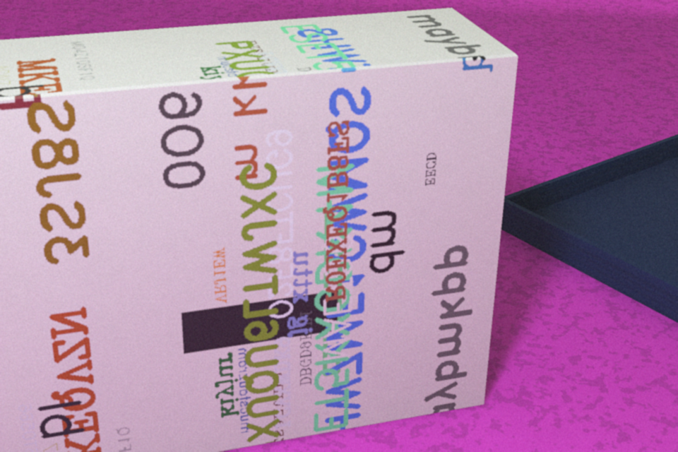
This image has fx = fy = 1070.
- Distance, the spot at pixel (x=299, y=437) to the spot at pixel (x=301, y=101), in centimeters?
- About 14.4 cm.
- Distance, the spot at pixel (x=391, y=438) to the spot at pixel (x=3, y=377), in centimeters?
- About 15.3 cm.
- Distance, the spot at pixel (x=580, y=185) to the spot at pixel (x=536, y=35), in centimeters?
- About 32.0 cm.
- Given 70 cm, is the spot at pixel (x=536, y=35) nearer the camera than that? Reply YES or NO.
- NO.
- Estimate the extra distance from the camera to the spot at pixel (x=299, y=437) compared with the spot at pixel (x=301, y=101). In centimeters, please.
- About 6.7 cm.
